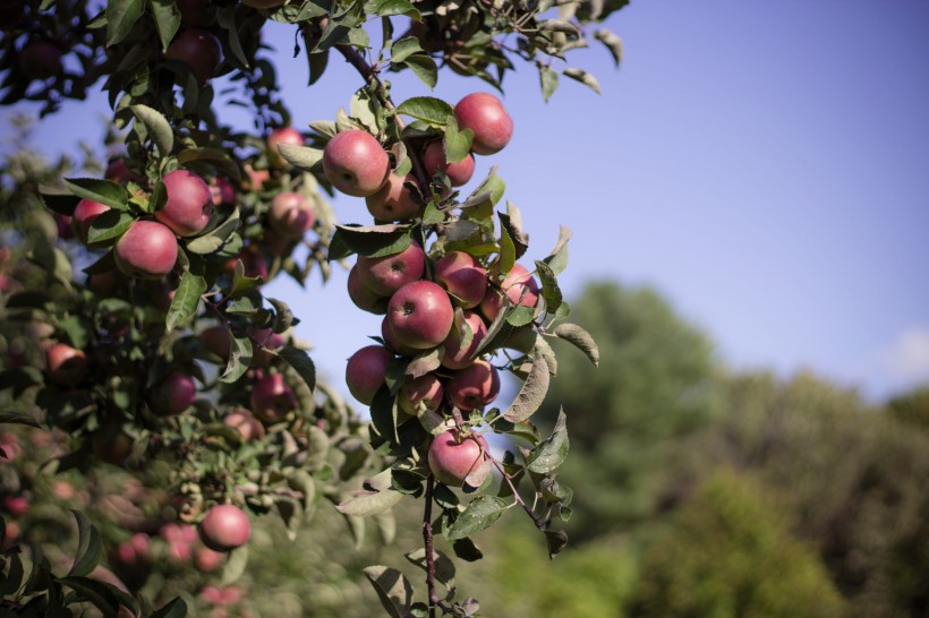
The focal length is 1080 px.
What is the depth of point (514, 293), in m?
1.113
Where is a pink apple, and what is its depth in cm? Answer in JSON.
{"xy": [420, 315], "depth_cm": 104.6}
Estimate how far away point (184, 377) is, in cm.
156.1
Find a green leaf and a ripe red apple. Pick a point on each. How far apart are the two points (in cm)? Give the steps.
Green leaf: pixel (99, 191), depth ~ 119.0 cm
Ripe red apple: pixel (356, 163), depth ~ 107.6 cm
Difference in the image plane ~ 29.6 cm
Depth difference = 119.0 - 107.6 = 11.4 cm
Straight-line distance = sqrt(difference in the image plane**2 + depth difference**2) = sqrt(29.6**2 + 11.4**2) = 31.7 cm
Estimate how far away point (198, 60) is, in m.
1.328
